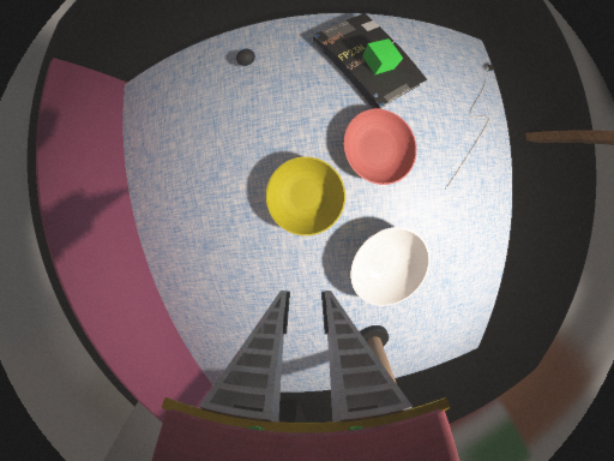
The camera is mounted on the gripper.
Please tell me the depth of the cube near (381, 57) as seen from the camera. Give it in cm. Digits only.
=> 25.3
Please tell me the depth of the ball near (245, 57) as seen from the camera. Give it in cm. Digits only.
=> 29.4
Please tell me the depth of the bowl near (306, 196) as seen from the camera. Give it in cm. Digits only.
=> 39.8
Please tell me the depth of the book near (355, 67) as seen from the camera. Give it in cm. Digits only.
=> 30.1
